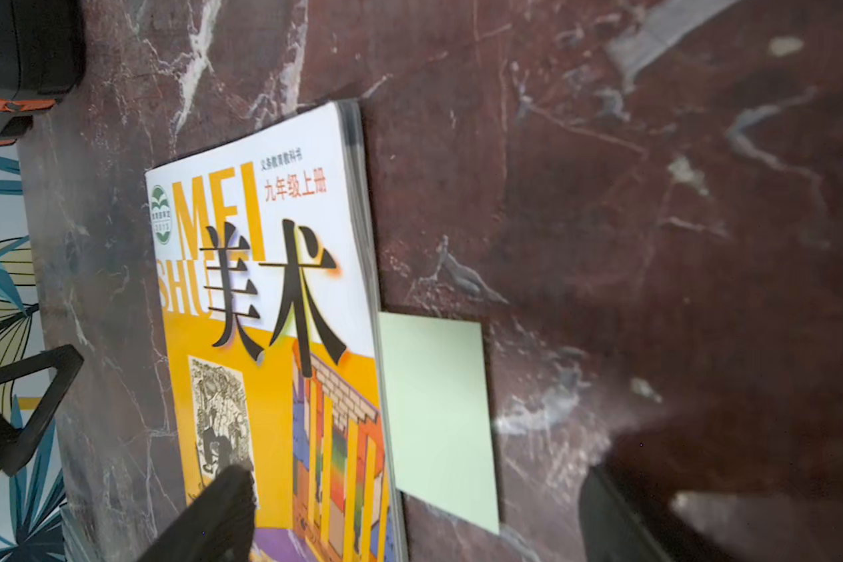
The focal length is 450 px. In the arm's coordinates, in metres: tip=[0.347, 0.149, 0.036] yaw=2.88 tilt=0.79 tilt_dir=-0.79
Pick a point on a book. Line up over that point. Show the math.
Book: pixel (259, 209)
Where the gripper would land: (489, 434)
Error right in the picture ≈ -0.102 m
Error up in the picture ≈ 0.050 m
Picture right, in the arm's axes = (cos(yaw), sin(yaw)) = (cos(2.88), sin(2.88)) = (-0.966, 0.259)
Picture up, in the arm's axes = (-sin(yaw), cos(yaw)) = (-0.259, -0.966)
Move = error right × picture right + error up × picture up = -0.102 × (-0.966, 0.259) + 0.050 × (-0.259, -0.966) = (0.086, -0.075) m
Goal = tip + move = (0.347, 0.149) + (0.086, -0.075) = (0.433, 0.074) m
Distance to move = √(0.086² + (-0.075)²) = 0.114 m
Already lined up (within 0.02 m)? 0.114 ≥ 0.02, so no
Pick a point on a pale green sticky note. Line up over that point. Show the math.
Pale green sticky note: pixel (433, 350)
Where the gripper would land: (489, 434)
Error right in the picture ≈ -0.018 m
Error up in the picture ≈ 0.017 m
Picture right, in the arm's axes = (cos(yaw), sin(yaw)) = (cos(2.88), sin(2.88)) = (-0.966, 0.259)
Picture up, in the arm's axes = (-sin(yaw), cos(yaw)) = (-0.259, -0.966)
Move = error right × picture right + error up × picture up = -0.018 × (-0.966, 0.259) + 0.017 × (-0.259, -0.966) = (0.013, -0.021) m
Goal = tip + move = (0.347, 0.149) + (0.013, -0.021) = (0.360, 0.128) m
Distance to move = √(0.013² + (-0.021)²) = 0.025 m
Already lined up (within 0.02 m)? 0.025 ≥ 0.02, so no
